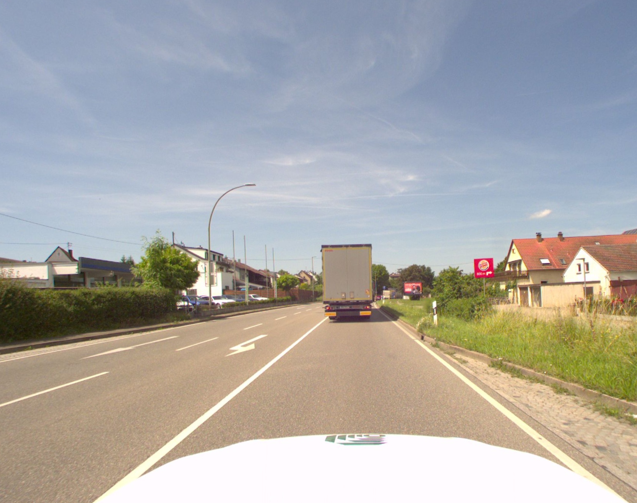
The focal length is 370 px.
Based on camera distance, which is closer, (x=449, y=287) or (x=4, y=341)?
(x=4, y=341)

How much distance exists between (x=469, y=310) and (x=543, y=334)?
9280 millimetres

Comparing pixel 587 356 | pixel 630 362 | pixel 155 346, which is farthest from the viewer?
pixel 155 346

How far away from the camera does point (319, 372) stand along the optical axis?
708cm

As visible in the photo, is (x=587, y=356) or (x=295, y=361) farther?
(x=295, y=361)

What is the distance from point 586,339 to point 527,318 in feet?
7.76

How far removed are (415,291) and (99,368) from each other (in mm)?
71804

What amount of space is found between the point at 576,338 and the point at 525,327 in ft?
4.07

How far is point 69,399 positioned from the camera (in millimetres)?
5797

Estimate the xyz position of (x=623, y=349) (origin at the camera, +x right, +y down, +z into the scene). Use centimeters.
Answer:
(532, 167, 587)

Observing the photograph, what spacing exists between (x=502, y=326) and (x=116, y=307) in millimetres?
16376

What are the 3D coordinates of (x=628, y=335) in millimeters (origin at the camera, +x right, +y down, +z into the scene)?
(5325, 1409, 5803)

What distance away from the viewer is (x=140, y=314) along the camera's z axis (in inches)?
770

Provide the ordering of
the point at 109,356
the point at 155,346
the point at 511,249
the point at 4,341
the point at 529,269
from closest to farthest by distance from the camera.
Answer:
1. the point at 109,356
2. the point at 155,346
3. the point at 4,341
4. the point at 529,269
5. the point at 511,249

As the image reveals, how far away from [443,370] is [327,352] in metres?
3.42

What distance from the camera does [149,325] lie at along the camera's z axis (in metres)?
19.3

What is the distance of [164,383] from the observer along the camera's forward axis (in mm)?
6431

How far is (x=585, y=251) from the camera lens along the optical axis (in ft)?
126

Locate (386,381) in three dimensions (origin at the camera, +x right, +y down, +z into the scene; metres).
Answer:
(1.18, 2.20, 6.06)

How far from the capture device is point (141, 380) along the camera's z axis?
6850 millimetres

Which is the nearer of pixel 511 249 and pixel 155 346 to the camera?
pixel 155 346

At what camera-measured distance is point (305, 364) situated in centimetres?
787

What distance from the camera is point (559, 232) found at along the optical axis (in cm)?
5217
